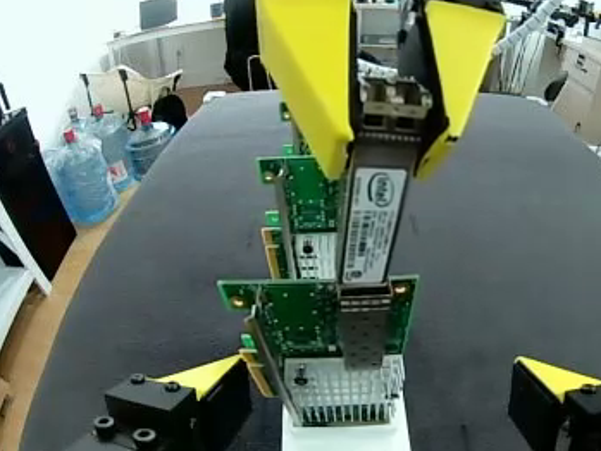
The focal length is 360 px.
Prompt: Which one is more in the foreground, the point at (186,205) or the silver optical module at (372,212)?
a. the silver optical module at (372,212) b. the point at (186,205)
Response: a. the silver optical module at (372,212)

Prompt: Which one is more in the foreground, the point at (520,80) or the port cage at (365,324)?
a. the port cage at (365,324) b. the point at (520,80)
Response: a. the port cage at (365,324)

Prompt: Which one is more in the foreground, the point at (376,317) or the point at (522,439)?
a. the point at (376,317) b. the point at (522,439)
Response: a. the point at (376,317)

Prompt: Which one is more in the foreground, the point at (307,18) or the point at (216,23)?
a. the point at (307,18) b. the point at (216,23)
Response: a. the point at (307,18)

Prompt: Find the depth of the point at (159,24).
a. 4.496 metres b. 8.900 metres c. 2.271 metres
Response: c. 2.271 metres

